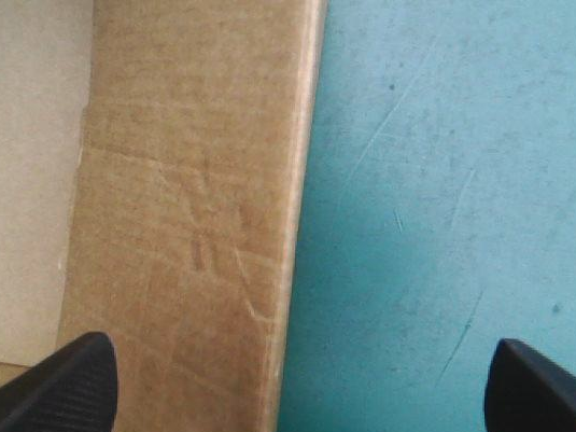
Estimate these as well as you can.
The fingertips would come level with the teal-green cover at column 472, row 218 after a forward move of 0.109 m.
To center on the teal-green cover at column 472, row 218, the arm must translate right.
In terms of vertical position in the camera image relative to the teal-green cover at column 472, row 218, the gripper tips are further down.
